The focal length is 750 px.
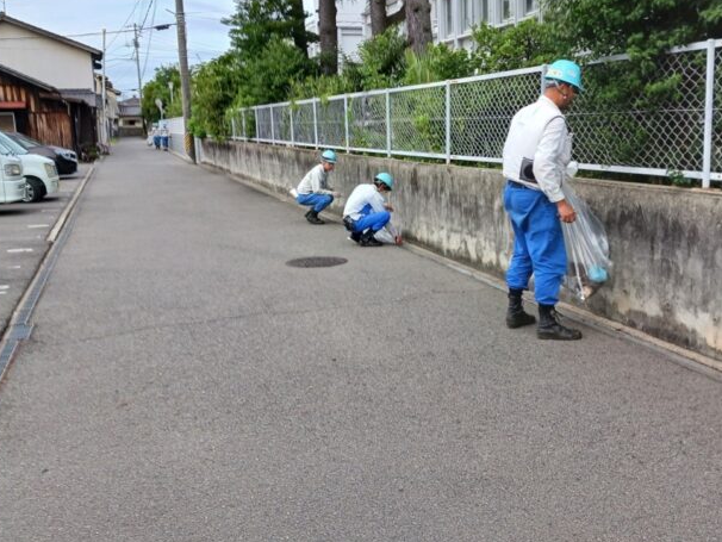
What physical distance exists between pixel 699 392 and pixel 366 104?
27.0 ft

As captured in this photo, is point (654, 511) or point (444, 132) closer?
point (654, 511)

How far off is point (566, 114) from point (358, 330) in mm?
2588

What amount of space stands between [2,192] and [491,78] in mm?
10594

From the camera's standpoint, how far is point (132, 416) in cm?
427

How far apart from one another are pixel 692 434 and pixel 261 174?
1702cm

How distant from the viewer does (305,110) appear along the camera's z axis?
15.4 metres

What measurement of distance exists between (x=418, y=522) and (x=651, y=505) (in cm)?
96

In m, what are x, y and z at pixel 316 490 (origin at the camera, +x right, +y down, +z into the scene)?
(-0.19, 0.96, 3.32)

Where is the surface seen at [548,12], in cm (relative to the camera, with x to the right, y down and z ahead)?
(151, -208, 588)

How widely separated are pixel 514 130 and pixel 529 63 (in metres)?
2.76

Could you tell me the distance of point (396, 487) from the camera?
3316mm

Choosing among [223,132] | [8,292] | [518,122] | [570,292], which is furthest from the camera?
[223,132]

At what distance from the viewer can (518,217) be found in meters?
5.26

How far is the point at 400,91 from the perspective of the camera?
9854 mm

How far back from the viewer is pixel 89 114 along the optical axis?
42.9 meters

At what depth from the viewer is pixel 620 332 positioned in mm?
5384

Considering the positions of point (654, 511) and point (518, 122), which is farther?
point (518, 122)

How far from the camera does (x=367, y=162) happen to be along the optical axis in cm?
1120

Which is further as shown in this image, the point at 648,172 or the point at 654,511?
the point at 648,172

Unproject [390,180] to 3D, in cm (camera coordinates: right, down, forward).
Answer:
(38, -117, 962)

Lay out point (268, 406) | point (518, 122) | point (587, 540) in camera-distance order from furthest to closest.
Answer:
point (518, 122), point (268, 406), point (587, 540)

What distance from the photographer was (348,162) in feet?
39.8
